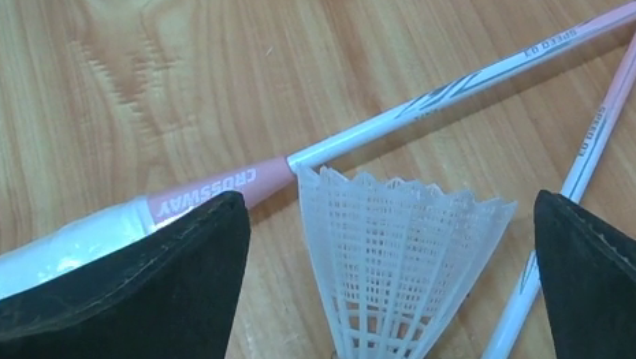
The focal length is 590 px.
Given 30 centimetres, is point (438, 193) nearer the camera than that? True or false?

True

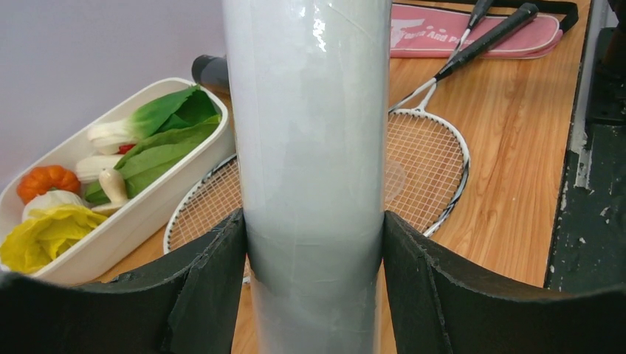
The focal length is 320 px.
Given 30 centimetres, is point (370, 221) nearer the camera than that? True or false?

True

